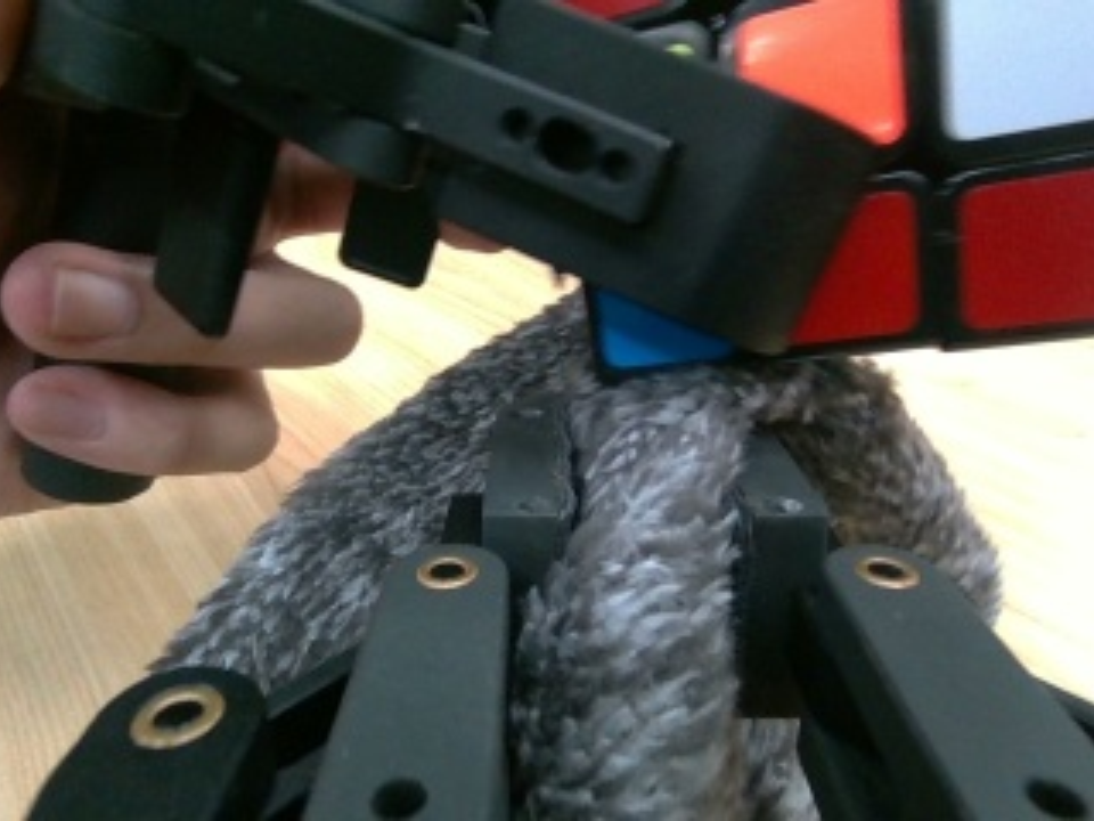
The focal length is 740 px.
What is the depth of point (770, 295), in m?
0.07
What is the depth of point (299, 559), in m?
0.09
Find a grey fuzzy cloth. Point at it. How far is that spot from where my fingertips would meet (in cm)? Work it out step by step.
Where the fingertips would meet: pixel (620, 467), depth ≈ 11.2 cm
Grey fuzzy cloth: pixel (637, 747), depth ≈ 6.5 cm
Forward = object depth - fingertip depth = 6.5 - 11.2 = -4.7 cm
Right of the fingertips ≈ -0.2 cm
Down from the fingertips ≈ 2.1 cm
Distance = √(forward² + right² + down²) = √((-4.7)² + (-0.2)² + 2.1²) = 5.2 cm
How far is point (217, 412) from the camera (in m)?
0.14
